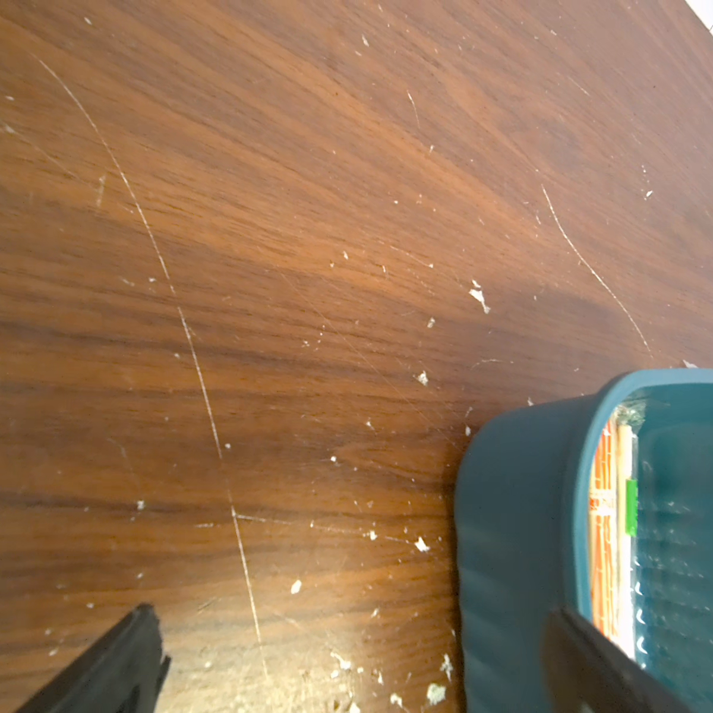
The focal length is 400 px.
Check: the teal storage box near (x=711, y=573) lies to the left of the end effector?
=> no
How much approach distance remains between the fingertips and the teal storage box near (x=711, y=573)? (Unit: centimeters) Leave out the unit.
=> 8.5
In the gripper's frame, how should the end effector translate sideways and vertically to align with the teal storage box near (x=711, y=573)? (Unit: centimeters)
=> right by 19.4, then down by 9.3
